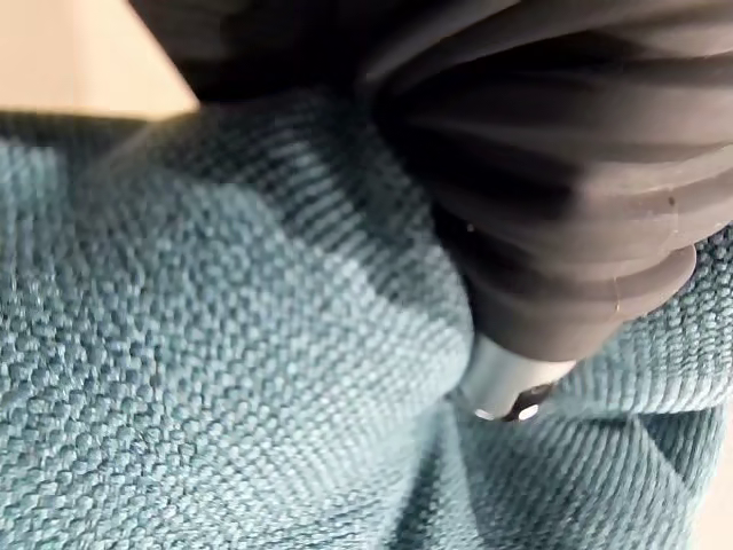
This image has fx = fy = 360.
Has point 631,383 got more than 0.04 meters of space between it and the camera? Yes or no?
Yes
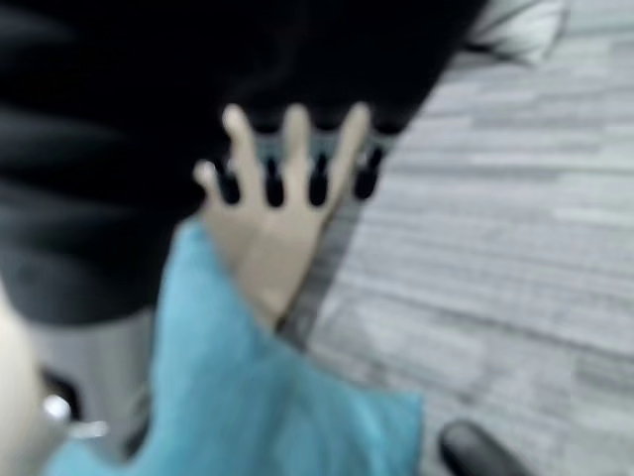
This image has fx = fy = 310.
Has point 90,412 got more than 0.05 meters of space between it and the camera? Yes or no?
Yes
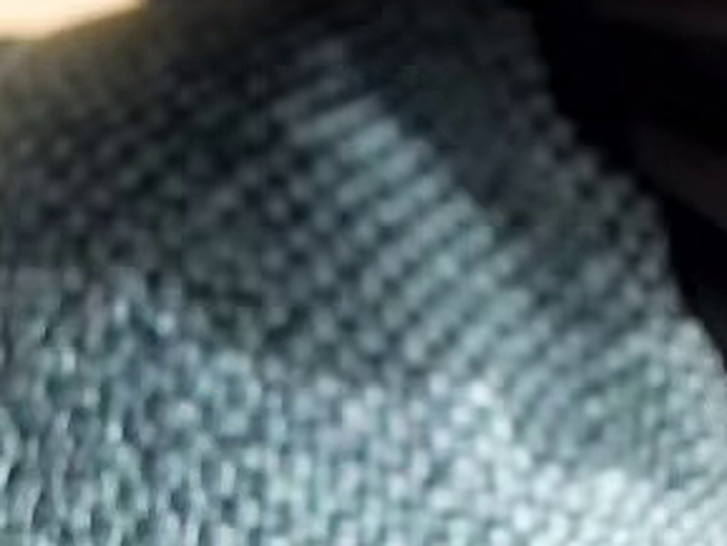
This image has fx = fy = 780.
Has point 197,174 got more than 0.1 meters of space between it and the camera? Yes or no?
No
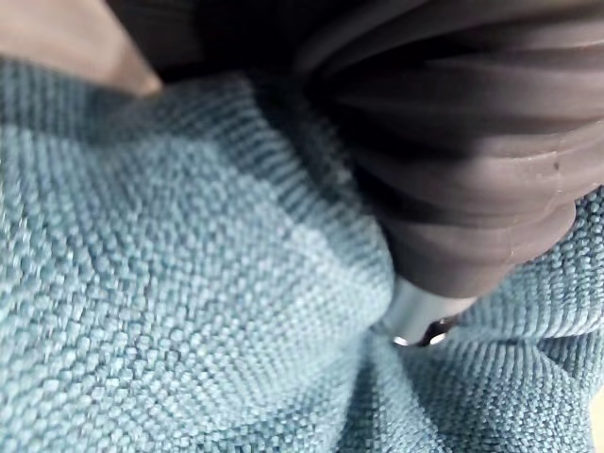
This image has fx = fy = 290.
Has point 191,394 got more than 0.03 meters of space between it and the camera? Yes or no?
Yes
